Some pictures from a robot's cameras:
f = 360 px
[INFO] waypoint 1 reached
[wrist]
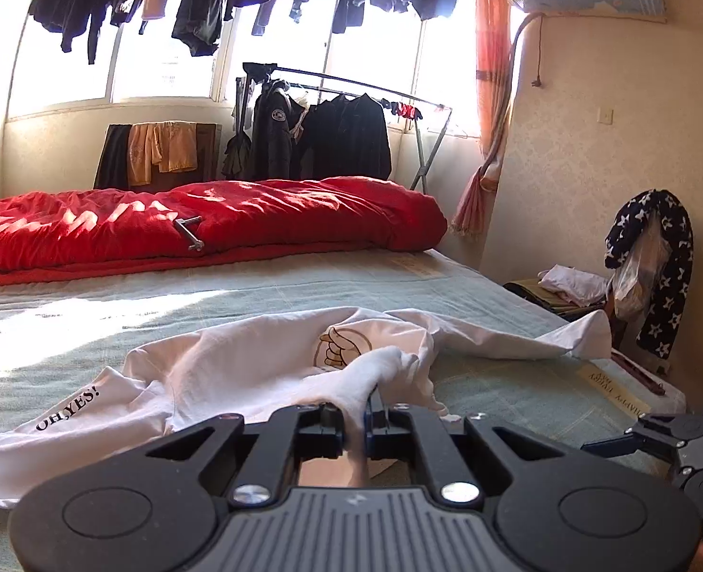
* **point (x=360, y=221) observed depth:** 3.1 ft
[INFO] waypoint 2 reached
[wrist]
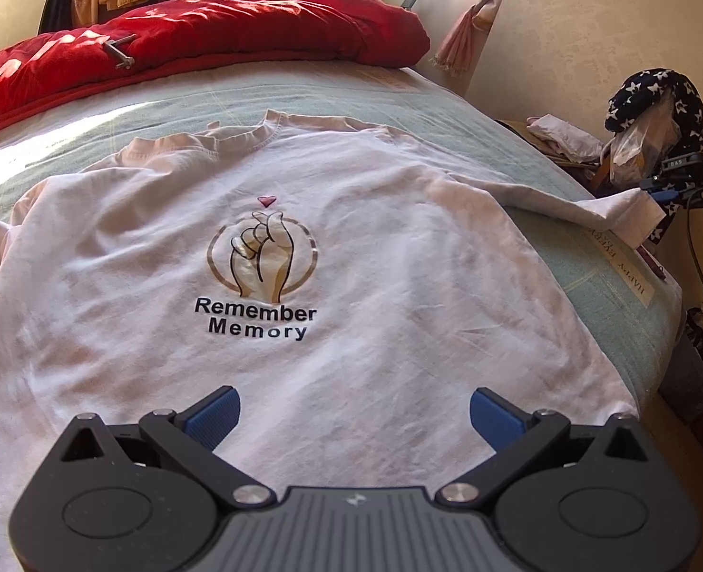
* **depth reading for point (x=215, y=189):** 0.9 ft
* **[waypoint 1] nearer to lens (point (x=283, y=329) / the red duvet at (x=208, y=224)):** point (x=283, y=329)
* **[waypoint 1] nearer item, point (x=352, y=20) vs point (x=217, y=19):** point (x=217, y=19)
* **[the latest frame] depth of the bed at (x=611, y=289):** 1.1 ft
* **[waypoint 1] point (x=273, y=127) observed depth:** 4.9 ft
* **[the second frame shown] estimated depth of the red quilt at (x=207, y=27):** 1.7 ft
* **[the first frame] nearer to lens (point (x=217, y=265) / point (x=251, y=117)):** point (x=217, y=265)
